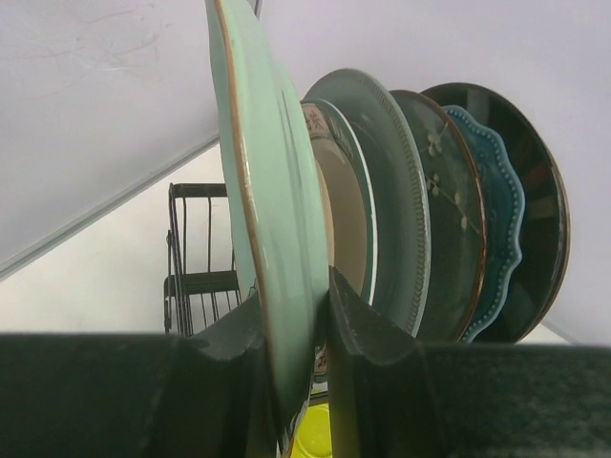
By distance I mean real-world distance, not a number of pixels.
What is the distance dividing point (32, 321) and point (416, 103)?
51.1 centimetres

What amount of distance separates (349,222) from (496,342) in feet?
0.441

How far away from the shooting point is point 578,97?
0.498 meters

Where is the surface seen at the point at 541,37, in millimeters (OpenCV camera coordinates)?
(307, -256, 481)

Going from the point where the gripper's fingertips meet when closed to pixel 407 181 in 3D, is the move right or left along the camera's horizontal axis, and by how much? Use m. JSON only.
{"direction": "right", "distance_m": 0.052}

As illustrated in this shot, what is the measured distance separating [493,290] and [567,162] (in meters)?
0.440

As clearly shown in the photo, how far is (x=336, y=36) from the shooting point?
61.9cm

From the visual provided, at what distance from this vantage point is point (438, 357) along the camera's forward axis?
33 mm

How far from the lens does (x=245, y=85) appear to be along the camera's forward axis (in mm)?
95

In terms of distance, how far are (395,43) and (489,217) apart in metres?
0.445

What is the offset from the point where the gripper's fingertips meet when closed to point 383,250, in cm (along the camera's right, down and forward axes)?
(4.3, -0.8, 5.2)

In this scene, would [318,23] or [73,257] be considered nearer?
[73,257]

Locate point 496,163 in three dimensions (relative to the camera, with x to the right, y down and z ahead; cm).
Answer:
(12.3, -4.5, 23.9)

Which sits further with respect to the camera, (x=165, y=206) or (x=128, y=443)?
(x=165, y=206)

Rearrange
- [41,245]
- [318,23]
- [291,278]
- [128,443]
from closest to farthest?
[128,443]
[291,278]
[41,245]
[318,23]

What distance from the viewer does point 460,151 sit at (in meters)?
0.215

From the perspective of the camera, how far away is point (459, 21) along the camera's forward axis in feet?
1.695

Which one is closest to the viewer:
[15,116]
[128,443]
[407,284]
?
[128,443]

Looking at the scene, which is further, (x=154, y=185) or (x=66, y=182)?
(x=154, y=185)

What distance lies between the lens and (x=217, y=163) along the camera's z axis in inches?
28.82

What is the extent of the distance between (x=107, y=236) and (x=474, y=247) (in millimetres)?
535

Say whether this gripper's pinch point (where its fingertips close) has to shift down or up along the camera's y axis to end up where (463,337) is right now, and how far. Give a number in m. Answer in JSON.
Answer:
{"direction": "down", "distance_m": 0.049}

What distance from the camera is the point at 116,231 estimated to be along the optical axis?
576 millimetres

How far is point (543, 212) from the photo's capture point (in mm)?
221

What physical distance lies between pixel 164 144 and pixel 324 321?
0.699 meters

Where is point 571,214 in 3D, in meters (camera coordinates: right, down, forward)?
(0.423, -0.031, 0.589)

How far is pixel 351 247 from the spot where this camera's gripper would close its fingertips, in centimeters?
7.0
